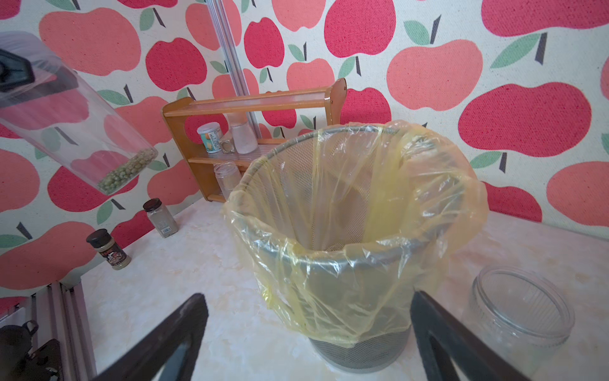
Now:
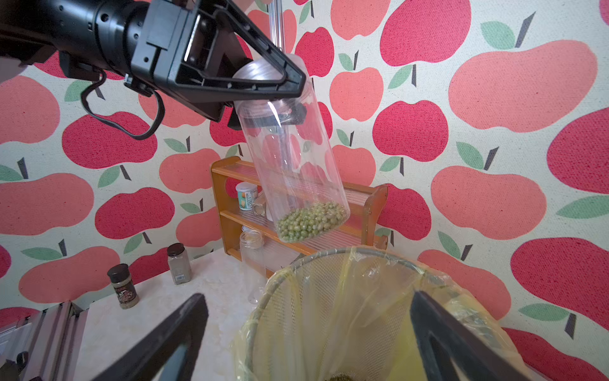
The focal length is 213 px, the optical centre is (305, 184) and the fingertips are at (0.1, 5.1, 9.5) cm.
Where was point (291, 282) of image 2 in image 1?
[269, 168]
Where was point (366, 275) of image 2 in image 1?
[335, 152]
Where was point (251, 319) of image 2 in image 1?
[237, 190]
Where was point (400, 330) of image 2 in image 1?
[370, 191]
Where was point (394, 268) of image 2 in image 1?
[357, 136]
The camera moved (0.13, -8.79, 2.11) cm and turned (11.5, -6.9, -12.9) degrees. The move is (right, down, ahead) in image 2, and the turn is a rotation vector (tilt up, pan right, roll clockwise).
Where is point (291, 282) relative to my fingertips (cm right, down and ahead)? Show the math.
Match in image 1: (269, 168)
Lens distortion: small, but non-square pixels can throw off triangulation
Depth ~ 28.0 cm
Right of the camera ~ -1.8 cm
Down from the camera ~ 12.0 cm
Offset = (right, down, depth) - fingertips = (-1.8, 12.0, 28.0) - (0.1, 5.1, 9.5) = (-1.9, 6.9, 18.5) cm
Between the fingers? no
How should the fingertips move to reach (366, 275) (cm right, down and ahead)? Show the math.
Match in image 1: (335, 152)
Lens distortion: small, but non-square pixels can throw off triangulation
Depth ~ 30.5 cm
Right of the camera ~ 8.7 cm
Down from the camera ~ 12.2 cm
Offset = (right, down, depth) - fingertips = (8.7, 12.2, 30.5) - (0.1, 5.1, 9.5) = (8.6, 7.1, 21.0) cm
Between the fingers? no
